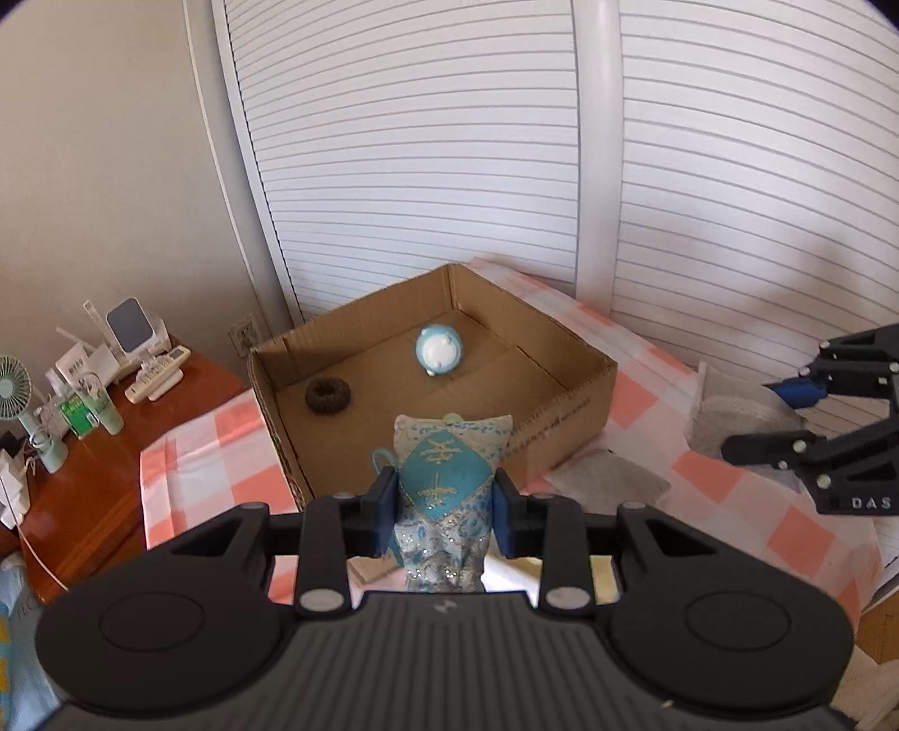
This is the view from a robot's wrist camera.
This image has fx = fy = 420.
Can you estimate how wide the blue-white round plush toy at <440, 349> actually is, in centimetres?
4.5 centimetres

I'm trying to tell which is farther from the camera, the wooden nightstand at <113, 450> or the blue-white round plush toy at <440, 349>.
the wooden nightstand

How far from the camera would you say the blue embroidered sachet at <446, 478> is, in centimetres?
13.7 centimetres

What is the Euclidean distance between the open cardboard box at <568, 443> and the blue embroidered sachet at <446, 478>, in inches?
8.4 inches

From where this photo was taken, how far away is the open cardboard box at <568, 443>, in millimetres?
324 millimetres

